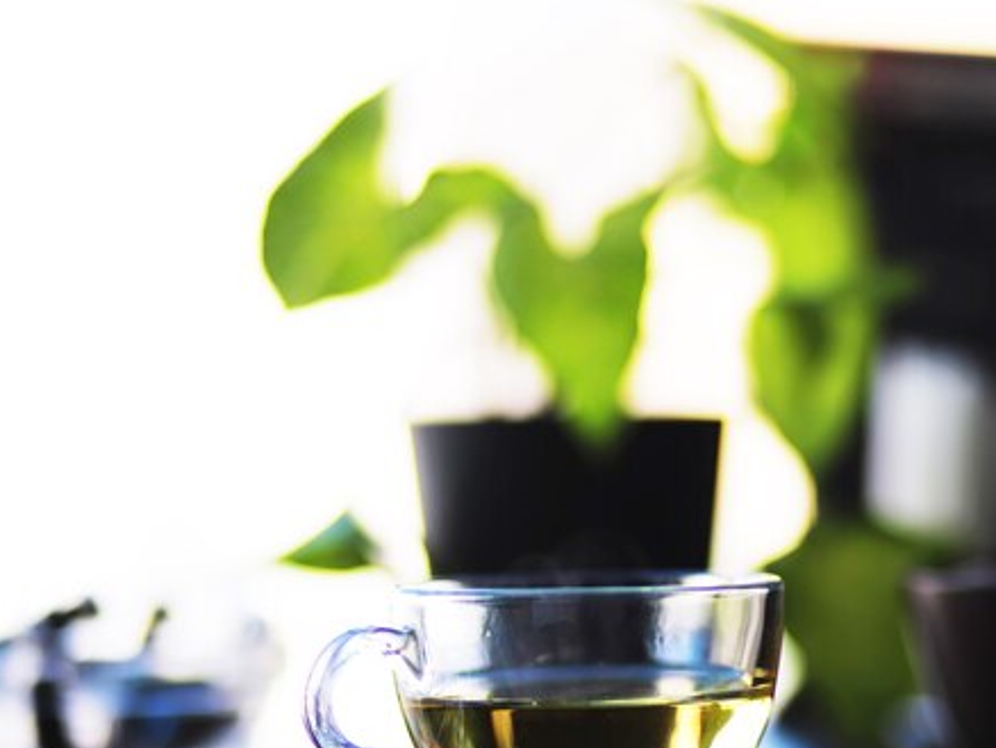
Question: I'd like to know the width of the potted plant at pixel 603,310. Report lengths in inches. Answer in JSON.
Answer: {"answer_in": 7.8}

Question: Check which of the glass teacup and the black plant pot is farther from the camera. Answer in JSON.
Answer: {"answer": "black plant pot"}

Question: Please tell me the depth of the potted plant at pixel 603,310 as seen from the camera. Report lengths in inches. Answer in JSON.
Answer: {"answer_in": 36.3}

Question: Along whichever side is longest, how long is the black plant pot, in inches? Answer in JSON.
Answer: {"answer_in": 3.8}

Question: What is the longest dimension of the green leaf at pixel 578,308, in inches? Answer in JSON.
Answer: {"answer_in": 3.2}

